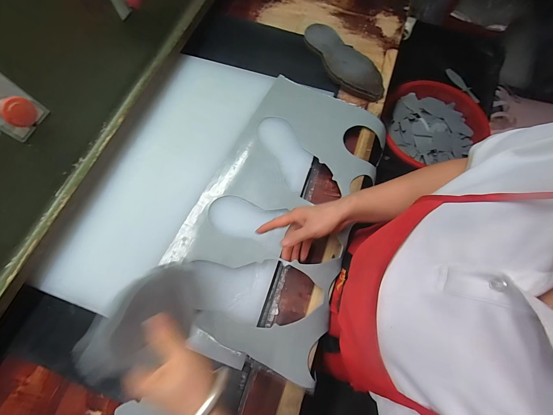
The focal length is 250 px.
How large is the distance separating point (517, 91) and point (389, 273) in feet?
5.96

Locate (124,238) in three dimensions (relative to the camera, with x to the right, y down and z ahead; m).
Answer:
(-0.311, 0.063, 0.508)

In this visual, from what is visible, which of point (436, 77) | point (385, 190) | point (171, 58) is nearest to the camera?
point (385, 190)

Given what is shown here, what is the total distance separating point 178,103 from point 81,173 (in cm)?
23.1

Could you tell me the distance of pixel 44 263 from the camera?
1.464 feet

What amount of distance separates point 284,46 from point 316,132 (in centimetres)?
27.5

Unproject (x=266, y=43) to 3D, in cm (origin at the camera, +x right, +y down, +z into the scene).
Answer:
(-2.6, -42.3, 64.2)

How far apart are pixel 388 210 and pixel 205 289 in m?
0.33

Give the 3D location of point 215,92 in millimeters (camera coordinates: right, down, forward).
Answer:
(-138, -259, 559)

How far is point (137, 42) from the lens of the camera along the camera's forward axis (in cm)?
48.7

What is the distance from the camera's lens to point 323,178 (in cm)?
53.9

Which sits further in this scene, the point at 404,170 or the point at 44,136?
the point at 404,170

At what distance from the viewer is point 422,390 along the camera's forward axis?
18.9cm

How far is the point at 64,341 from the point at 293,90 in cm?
67.0

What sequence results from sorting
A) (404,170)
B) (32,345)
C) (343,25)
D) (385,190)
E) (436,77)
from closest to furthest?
(385,190) < (32,345) < (343,25) < (404,170) < (436,77)

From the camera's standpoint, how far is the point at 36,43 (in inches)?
14.08

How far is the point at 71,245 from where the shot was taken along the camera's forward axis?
1.527ft

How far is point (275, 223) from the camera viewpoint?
0.42 meters

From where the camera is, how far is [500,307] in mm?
186

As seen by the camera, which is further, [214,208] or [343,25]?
[343,25]

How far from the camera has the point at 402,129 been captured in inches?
36.77

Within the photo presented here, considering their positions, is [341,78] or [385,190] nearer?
[385,190]

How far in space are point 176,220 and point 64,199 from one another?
192 millimetres
